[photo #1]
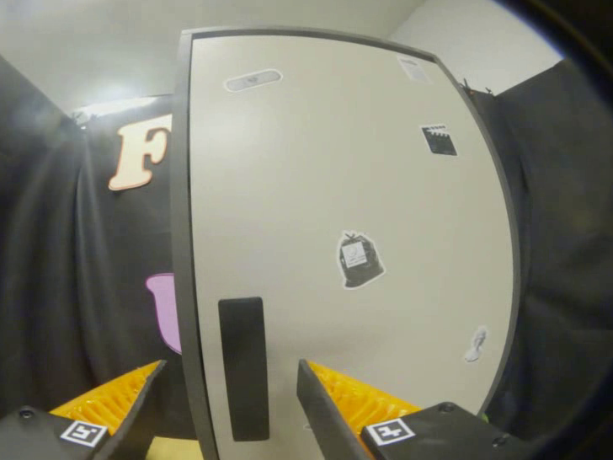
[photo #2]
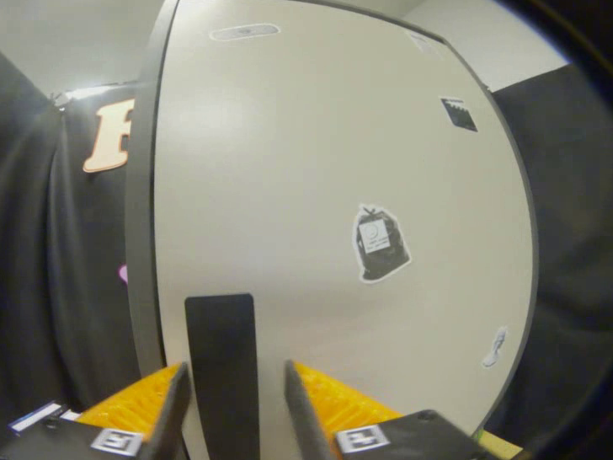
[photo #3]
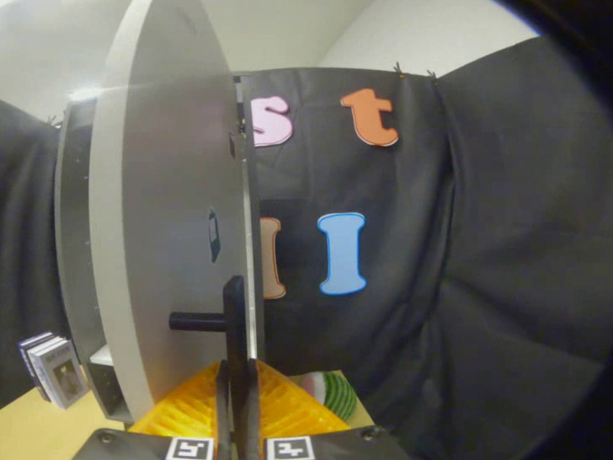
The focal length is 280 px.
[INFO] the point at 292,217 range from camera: 935 mm.
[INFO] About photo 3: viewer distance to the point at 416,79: 928 mm.
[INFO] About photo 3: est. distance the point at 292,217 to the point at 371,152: 389 mm.
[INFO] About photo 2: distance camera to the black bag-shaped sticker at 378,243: 173 mm.
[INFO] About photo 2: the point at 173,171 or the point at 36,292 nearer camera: The point at 173,171.
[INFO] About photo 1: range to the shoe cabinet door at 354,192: 235 mm.
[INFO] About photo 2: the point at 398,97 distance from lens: 203 mm.
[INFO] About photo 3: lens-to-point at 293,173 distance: 929 mm.
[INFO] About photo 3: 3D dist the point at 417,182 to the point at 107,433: 1035 mm.
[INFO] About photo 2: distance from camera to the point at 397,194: 183 mm.
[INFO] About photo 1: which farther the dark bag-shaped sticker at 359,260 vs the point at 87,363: The point at 87,363.
